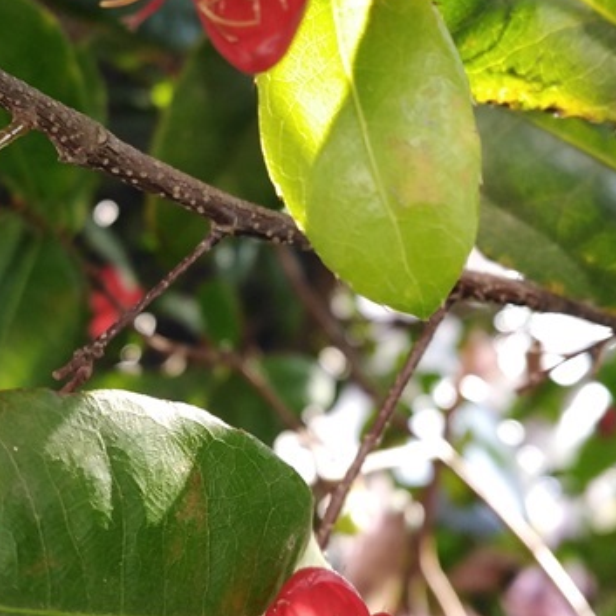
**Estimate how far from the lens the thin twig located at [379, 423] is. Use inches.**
7.9

